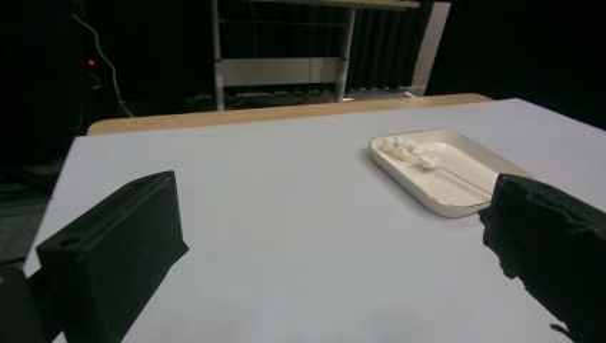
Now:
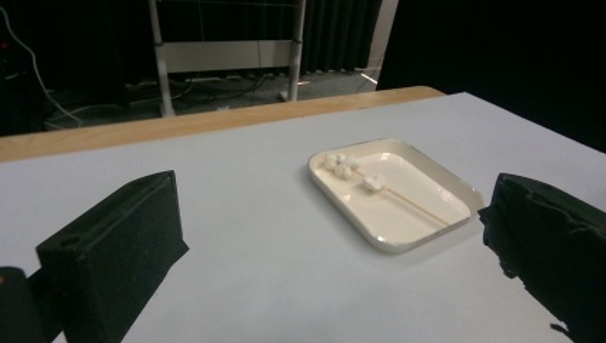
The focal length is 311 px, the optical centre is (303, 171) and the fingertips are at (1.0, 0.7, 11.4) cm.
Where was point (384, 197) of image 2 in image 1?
[438, 175]
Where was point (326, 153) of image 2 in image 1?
[384, 137]
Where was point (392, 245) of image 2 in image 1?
[450, 206]
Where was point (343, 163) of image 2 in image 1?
[400, 145]
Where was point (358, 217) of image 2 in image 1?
[417, 186]
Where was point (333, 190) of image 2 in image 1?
[393, 165]
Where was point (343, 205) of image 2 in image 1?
[403, 176]
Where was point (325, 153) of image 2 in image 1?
[383, 137]
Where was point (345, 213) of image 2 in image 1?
[404, 184]
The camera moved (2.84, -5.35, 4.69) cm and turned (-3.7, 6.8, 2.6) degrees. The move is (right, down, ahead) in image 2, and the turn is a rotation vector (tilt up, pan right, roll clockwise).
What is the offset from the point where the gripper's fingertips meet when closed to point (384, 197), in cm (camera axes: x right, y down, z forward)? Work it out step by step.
Match in image 1: (438, 175)
Lens distortion: small
Without the rotation = (438, 175) rotated by (3.7, -6.8, -2.6) degrees = (396, 150)
Shift in y = 150 − 197 = -47 px
Pixels from centre = 150 − 171 = -21 px
Depth = (focal length × move down − pixels from centre × move ahead) / shift = (311 × (-5.35) − (-21) × 4.69) / (-47) = (-1663.85 − (-98.49)) / (-47) = -1565.36 / (-47) = 33.3 cm
Right of the camera = (x − centre x) × depth / focal length = (384 − 303) × 33.3 / 311 = 8.7 cm
Down from the camera = (y − centre y) × depth / focal length = (197 − 171) × 33.3 / 311 = 2.8 cm
Offset = (right, down, depth) − fingertips = (8.7, 2.8, 33.3) − (1.0, 0.7, 11.4) = (7.7, 2.1, 21.9) cm
If I closed now, would that point be between the fingertips? no
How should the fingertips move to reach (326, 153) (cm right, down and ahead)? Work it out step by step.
Match in image 1: (384, 137)
Lens distortion: small
Without the rotation = (384, 137) rotated by (3.7, -6.8, -2.6) degrees = (344, 115)
Shift in y = 115 − 153 = -38 px
Pixels from centre = 115 − 171 = -56 px
Depth = (focal length × move down − pixels from centre × move ahead) / shift = (311 × (-5.35) − (-56) × 4.69) / (-38) = (-1663.85 − (-262.64)) / (-38) = -1401.21 / (-38) = 36.9 cm
Right of the camera = (x − centre x) × depth / focal length = (326 − 303) × 36.9 / 311 = 2.7 cm
Down from the camera = (y − centre y) × depth / focal length = (153 − 171) × 36.9 / 311 = -2.1 cm
Offset = (right, down, depth) − fingertips = (2.7, -2.1, 36.9) − (1.0, 0.7, 11.4) = (1.7, -2.8, 25.5) cm
If I closed now, would that point be between the fingertips? no
